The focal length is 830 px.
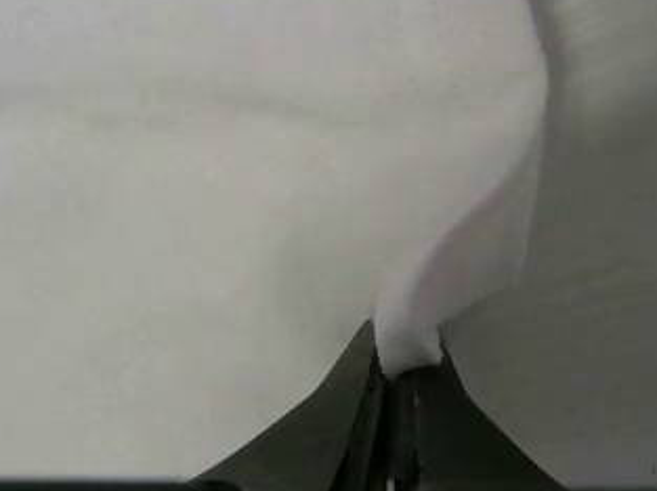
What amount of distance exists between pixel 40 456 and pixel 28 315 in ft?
0.12

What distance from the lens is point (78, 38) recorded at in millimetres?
138

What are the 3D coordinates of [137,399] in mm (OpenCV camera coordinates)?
(-38, 31, 172)

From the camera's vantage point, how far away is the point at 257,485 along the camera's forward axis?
0.08 meters

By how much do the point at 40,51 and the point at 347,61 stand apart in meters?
0.05

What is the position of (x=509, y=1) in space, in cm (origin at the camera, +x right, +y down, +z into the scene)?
(2.6, -3.5, 11.7)

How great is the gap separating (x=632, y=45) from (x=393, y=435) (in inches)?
2.56

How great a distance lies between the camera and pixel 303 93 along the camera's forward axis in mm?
132

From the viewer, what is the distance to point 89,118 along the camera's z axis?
0.14 metres

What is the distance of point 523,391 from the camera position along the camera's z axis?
14.6 centimetres

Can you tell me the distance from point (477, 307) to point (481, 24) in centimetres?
4.8

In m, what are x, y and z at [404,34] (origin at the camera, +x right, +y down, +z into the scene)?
(0.012, -0.032, 0.123)

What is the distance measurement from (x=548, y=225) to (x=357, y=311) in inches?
1.50

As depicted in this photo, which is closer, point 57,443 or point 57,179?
point 57,179

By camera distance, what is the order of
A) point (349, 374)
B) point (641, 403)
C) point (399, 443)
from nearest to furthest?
point (399, 443) < point (349, 374) < point (641, 403)

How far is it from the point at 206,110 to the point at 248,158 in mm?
10

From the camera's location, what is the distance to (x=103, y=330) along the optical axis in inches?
6.50

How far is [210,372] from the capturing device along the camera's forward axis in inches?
6.43

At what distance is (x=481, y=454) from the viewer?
0.280ft

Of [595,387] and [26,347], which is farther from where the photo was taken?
[26,347]

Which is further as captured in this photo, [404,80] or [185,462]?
[185,462]

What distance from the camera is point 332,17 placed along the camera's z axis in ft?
0.41

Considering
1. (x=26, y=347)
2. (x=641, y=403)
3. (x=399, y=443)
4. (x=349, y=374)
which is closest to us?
(x=399, y=443)
